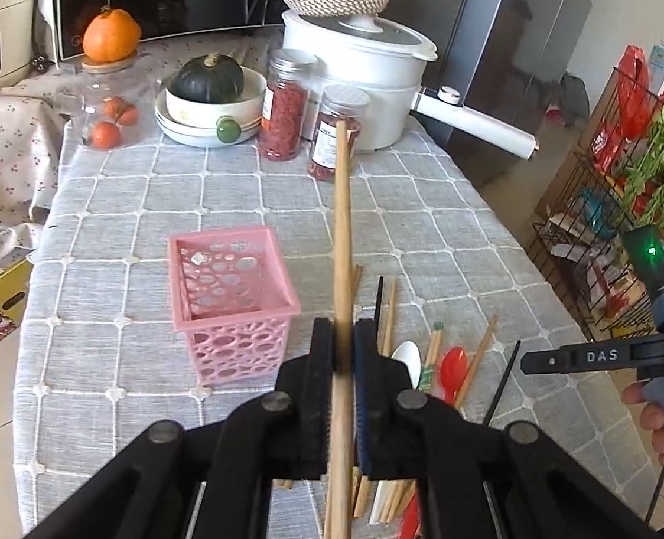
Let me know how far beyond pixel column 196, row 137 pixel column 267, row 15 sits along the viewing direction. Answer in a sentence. Seen from the camera, pixel column 267, row 15 lies further off than pixel column 196, row 137 by about 4.1 in.
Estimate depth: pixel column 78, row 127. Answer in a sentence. The distance between the lens and pixel column 78, row 127 is 15.8 in.
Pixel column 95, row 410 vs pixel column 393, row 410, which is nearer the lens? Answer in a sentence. Of pixel column 95, row 410 and pixel column 393, row 410, nearest the camera position is pixel column 393, row 410.
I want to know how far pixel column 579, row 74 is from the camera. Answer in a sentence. Relative to the camera, pixel column 579, row 74 sits at a depth of 74.7 in.
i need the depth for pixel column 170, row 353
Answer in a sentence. Pixel column 170, row 353 appears at a camera distance of 10.9 in.
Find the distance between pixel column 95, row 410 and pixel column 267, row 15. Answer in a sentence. The Euclidean distance from pixel column 95, row 410 to pixel column 267, row 15 measures 25.9 in.
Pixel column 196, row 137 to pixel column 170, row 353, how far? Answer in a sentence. As the crow flies, pixel column 196, row 137 to pixel column 170, row 353 is 11.5 in.
